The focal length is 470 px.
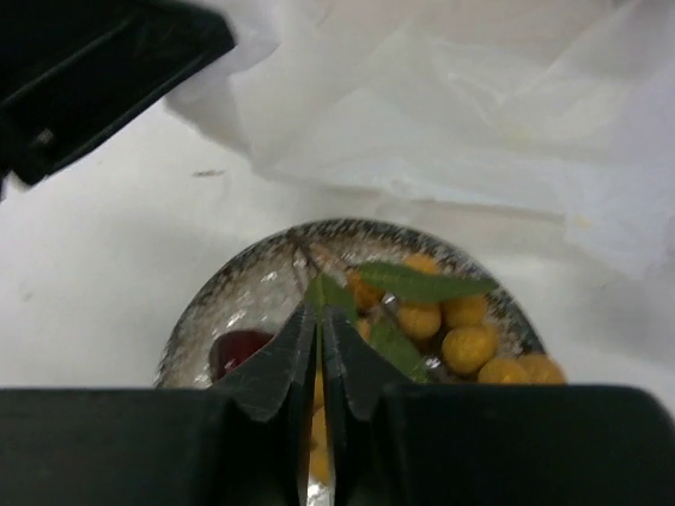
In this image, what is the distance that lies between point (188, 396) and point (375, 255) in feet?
0.97

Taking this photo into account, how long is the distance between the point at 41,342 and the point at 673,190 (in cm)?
48.3

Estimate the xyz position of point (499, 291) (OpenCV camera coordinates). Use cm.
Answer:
(10.4, 2.5, 30.8)

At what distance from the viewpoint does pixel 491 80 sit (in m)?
0.36

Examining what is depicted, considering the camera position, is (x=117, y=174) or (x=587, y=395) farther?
(x=117, y=174)

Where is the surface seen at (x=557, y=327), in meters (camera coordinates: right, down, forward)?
(0.143, 0.048, 0.313)

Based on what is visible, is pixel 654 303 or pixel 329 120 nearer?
pixel 654 303

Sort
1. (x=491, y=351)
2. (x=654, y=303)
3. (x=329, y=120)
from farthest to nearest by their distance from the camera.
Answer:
(x=329, y=120)
(x=654, y=303)
(x=491, y=351)

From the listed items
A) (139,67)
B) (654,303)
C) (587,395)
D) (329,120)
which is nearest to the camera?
(587,395)

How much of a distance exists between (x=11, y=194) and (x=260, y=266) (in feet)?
0.86

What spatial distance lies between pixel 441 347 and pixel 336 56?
259 millimetres

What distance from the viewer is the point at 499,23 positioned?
37.6cm

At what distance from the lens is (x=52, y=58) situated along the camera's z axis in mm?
134

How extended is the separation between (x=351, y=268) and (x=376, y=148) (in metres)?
0.10

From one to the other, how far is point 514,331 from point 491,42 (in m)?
0.23

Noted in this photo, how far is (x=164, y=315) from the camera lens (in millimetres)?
360

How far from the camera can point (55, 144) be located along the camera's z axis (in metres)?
0.14

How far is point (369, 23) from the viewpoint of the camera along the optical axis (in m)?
0.39

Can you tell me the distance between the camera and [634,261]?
31.5 cm

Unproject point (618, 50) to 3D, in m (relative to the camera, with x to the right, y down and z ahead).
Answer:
(0.209, -0.150, 0.354)

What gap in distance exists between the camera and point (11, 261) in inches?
15.60

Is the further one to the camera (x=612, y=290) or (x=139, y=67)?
(x=612, y=290)

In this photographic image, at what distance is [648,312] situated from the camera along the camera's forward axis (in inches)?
12.06
